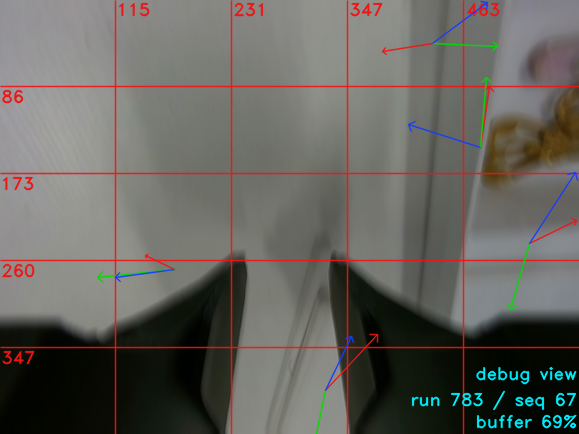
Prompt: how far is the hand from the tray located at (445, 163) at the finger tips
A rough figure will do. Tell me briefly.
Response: 0.07 metres, roughly.

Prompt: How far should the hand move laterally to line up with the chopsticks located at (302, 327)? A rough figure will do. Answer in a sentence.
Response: It comes to 0.01 metres to the right.

